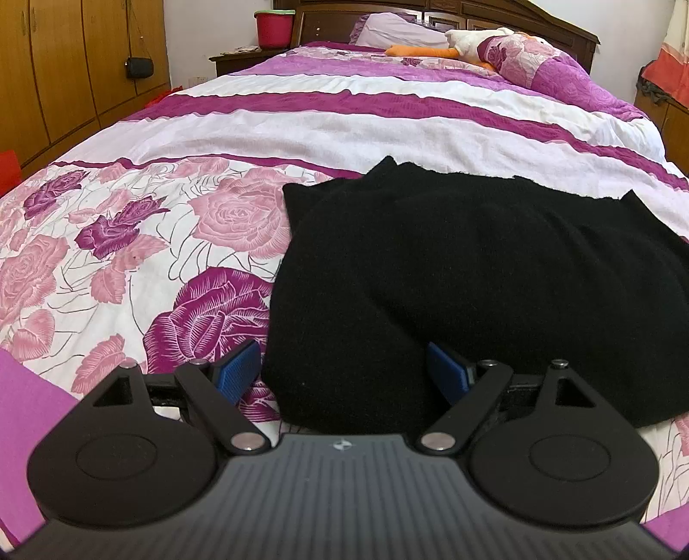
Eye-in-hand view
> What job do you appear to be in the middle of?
Probably folding or handling black fabric
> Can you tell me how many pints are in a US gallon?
There are eight US pints in one US gallon.
> Which is nearer to the camera, would you say: the plush toy at x=452, y=46 or the floral bedspread at x=129, y=267? Return JSON.
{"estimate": "floral bedspread"}
> the depth at the red bucket at x=276, y=28? In inches, please. Return JSON.
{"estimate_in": 57.6}
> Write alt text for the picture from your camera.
A black piece of fabric lies on a floral and striped bed in front of a two-fingered gripper.
> Judge whether point x=254, y=320 lies more than 3 inches away from the camera. Return JSON.
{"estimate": true}
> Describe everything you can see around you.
I'm looking across a bed with a floral and striped cover in white, pink and purple, and a piece of black cloth lies in front of my gripper. At the far end are a carved wooden headboard, pillows and what looks like a white and orange stuffed toy. Wooden cupboards stand to the left, and a red container sits on a dark surface beside the bed.
